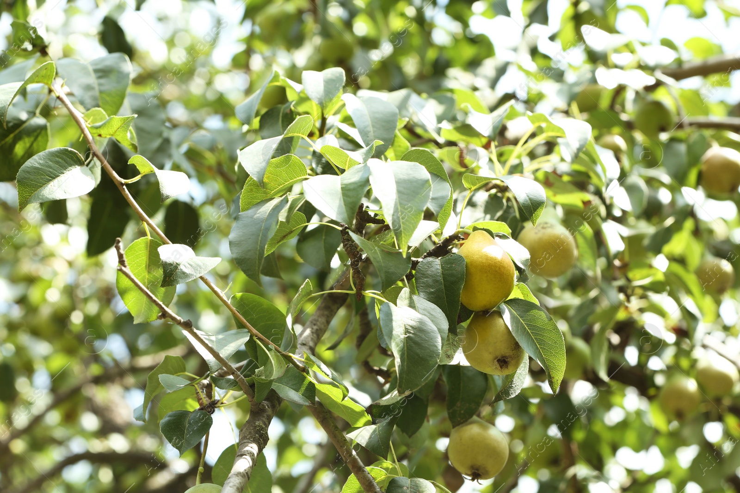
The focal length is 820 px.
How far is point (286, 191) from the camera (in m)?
0.682
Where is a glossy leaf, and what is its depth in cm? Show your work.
Location: (537, 337)
Endpoints: (513, 299), (562, 379)
Span in pixels = √((562 − 513)² + (379 − 299)²) = 94 px
Physical span ≈ 7.6 cm
Depth = focal length × physical span / span in pixels = 820 × 7.6 / 94 = 66.3 cm
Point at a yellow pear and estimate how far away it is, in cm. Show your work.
Location: (485, 272)
Endpoints: (482, 230), (488, 309)
Span in pixels = √((488 − 482)² + (309 − 230)²) = 79 px
Physical span ≈ 6.3 cm
Depth = focal length × physical span / span in pixels = 820 × 6.3 / 79 = 65.4 cm
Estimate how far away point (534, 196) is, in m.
0.675
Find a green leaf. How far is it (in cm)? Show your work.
Location: (401, 195)
Endpoints: (394, 161), (405, 256)
Span in pixels = √((405 − 394)² + (256 − 161)²) = 96 px
Physical span ≈ 6.9 cm
Depth = focal length × physical span / span in pixels = 820 × 6.9 / 96 = 58.9 cm
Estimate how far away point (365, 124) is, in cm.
71.8
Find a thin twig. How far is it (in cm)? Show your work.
Location: (150, 221)
Endpoints: (52, 86), (300, 369)
Span in pixels = √((300 − 52)² + (369 − 86)²) = 376 px
Physical span ≈ 32.0 cm
Depth = focal length × physical span / span in pixels = 820 × 32.0 / 376 = 69.8 cm
